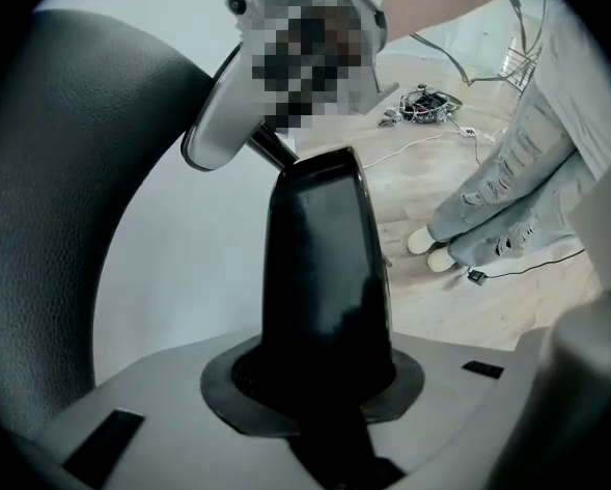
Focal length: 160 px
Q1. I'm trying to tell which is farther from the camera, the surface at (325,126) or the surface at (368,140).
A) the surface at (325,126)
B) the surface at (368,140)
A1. A

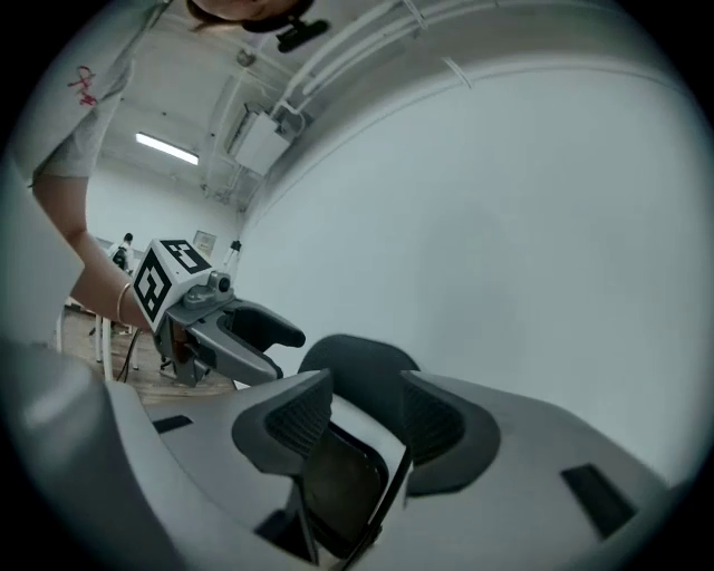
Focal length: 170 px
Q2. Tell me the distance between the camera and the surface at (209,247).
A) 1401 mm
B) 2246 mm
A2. B

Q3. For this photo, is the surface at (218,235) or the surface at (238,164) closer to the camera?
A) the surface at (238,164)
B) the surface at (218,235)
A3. A

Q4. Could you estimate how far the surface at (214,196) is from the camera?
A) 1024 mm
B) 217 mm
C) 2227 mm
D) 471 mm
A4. C

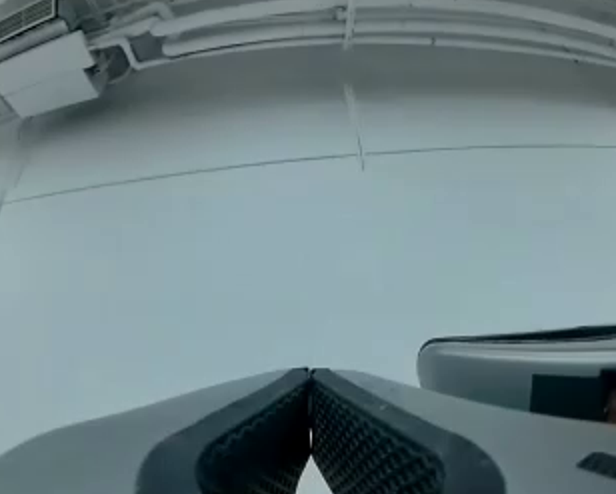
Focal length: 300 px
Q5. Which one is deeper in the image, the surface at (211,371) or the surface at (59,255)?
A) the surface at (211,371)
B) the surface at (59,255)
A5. B

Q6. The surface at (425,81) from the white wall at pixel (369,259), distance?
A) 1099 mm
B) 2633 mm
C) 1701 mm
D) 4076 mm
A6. A

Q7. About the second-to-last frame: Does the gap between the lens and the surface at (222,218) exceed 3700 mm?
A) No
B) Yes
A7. A

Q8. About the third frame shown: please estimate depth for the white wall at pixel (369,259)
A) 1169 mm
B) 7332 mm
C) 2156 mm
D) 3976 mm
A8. A

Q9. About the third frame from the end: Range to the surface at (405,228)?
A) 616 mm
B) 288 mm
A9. A

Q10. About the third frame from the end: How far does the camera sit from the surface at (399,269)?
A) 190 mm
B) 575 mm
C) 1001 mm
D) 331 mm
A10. B

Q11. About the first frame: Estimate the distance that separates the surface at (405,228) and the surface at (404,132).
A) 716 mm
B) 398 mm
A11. A

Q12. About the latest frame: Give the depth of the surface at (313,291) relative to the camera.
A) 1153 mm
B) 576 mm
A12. A

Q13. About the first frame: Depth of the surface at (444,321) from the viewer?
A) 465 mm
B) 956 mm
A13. A

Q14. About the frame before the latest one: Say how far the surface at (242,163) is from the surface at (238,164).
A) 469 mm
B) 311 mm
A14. A

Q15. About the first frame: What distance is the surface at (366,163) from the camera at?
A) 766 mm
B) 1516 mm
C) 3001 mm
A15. A

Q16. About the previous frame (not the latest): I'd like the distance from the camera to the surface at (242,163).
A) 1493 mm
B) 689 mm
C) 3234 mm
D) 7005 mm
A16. A

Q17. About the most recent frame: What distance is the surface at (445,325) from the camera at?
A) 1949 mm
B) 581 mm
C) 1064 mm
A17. C

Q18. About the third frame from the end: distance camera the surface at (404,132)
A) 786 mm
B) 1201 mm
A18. A

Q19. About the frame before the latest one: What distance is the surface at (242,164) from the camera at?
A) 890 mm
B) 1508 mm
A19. B

